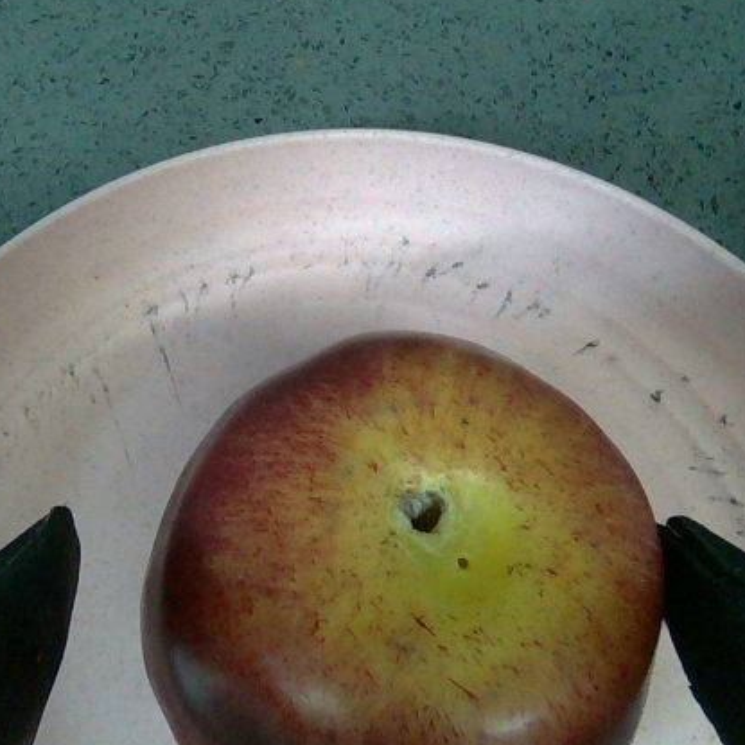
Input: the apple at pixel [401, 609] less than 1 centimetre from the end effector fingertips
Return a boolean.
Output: false
